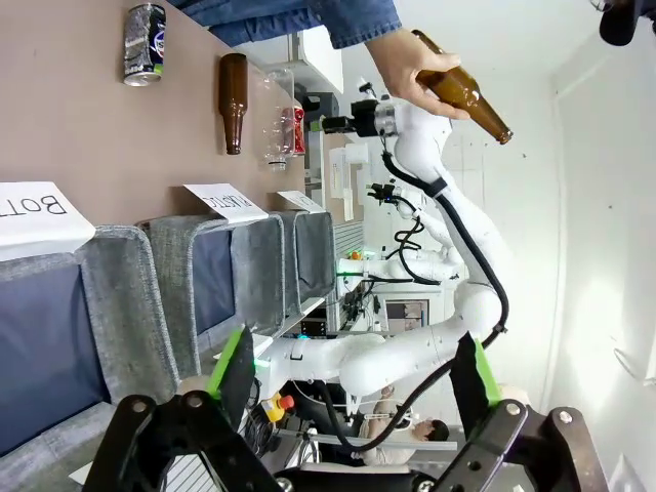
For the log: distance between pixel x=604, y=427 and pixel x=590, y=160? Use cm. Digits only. 230.1
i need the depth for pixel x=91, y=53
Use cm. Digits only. 34.2
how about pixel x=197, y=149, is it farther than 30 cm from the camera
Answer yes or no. Yes
